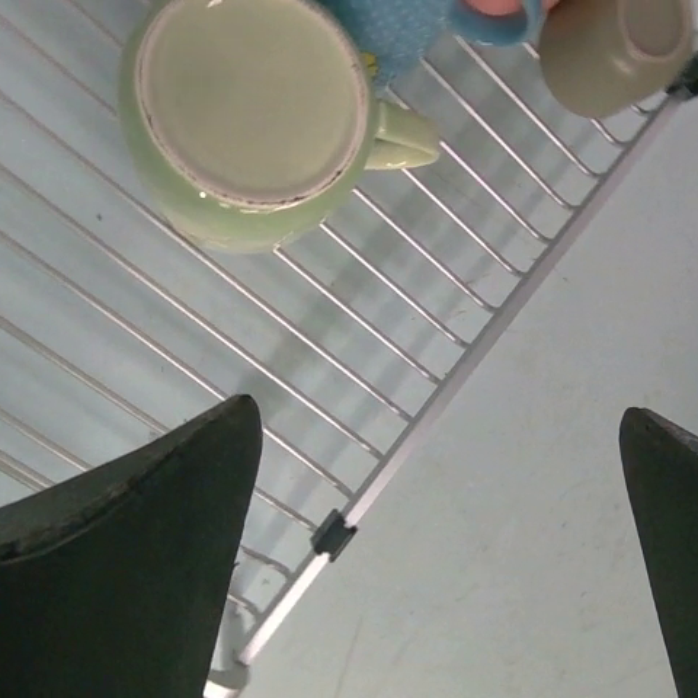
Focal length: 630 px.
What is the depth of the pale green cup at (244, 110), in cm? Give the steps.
Actual size ≈ 8.0 cm
Edges: (140, 169), (356, 49)
Size in pixels = √((356 - 140)² + (169 - 49)²) = 247 px
Depth = focal length × actual size / size in pixels = 630 × 8.0 / 247 = 20.4 cm
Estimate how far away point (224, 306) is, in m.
0.32
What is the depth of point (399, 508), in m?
0.37
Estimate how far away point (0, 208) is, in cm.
28.6
